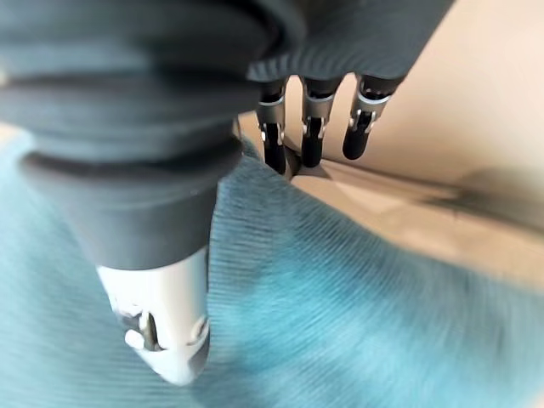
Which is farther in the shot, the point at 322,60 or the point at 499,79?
the point at 499,79

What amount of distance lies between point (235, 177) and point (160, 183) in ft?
0.174

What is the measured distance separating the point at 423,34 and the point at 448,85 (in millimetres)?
118

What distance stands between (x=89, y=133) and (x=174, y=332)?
2.12 inches

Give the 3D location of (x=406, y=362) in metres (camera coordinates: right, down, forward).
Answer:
(0.053, 0.053, 0.098)

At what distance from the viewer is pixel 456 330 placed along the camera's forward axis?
10.8 centimetres

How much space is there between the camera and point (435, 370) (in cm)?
10.0

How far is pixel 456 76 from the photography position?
160 mm

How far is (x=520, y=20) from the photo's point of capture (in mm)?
127

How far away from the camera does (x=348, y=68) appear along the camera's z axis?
81 millimetres

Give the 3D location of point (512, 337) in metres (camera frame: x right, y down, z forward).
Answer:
(0.100, 0.048, 0.106)

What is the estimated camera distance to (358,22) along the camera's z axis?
0.065 metres

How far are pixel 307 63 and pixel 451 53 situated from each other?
0.135 metres

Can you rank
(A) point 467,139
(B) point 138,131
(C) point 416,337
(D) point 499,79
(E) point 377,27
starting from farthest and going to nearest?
(A) point 467,139, (D) point 499,79, (C) point 416,337, (E) point 377,27, (B) point 138,131

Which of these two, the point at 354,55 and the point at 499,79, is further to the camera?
the point at 499,79

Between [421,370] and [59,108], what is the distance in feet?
0.429

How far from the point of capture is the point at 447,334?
106mm

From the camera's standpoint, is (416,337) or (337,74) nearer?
(337,74)

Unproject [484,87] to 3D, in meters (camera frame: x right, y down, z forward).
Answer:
(0.130, -0.076, 0.155)

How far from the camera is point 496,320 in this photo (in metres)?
0.110

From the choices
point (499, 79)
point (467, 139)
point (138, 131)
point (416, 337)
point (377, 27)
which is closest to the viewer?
point (138, 131)

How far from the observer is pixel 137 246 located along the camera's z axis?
63mm

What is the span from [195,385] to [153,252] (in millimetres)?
64
